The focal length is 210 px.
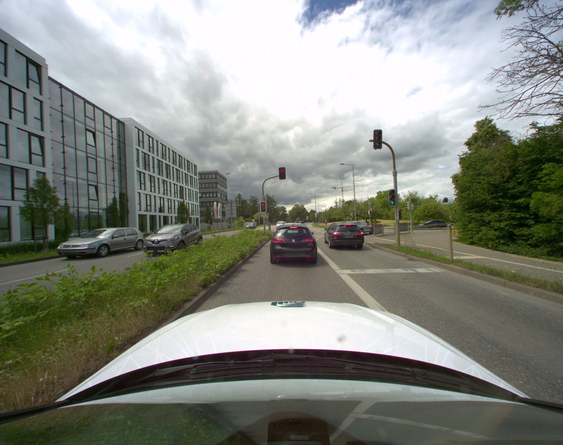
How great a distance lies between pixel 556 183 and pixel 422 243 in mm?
5994

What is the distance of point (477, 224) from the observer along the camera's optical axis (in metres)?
11.5

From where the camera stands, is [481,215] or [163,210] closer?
[481,215]

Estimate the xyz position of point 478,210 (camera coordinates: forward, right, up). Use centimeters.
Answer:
(1205, 1106, 61)

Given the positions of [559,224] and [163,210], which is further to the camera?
[163,210]

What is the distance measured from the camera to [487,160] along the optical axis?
11857 millimetres

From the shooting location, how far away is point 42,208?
16.6 metres

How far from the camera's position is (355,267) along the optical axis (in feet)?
22.9

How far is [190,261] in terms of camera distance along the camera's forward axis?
6002 mm

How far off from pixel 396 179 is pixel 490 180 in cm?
469

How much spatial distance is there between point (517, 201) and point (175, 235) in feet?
53.1

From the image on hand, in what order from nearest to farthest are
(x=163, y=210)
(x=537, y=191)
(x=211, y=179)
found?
(x=537, y=191) < (x=163, y=210) < (x=211, y=179)

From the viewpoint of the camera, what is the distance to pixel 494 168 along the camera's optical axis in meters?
10.8

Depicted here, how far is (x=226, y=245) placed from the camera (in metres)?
9.09

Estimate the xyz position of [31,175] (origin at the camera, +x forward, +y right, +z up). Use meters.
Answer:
(19.65, -23.72, 4.18)

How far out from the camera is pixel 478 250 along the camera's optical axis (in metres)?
10.4

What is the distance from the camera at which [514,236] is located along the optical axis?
9.84 metres

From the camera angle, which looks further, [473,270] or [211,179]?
[211,179]

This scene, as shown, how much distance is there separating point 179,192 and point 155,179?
9.39m

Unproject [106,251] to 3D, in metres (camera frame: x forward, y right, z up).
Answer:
(10.68, -9.08, -1.50)

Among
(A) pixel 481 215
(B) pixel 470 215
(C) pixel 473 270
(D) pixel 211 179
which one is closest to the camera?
(C) pixel 473 270

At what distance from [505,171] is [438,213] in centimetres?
3741

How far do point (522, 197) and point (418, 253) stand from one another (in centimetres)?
608
